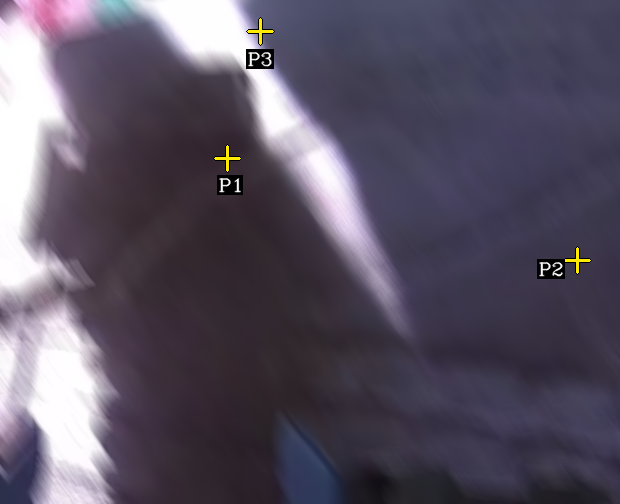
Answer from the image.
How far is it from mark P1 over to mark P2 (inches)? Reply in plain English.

It comes to 6.5 inches.

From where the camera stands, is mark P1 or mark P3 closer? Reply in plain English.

It looks like mark P1 is nearer.

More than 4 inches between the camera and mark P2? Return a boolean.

true

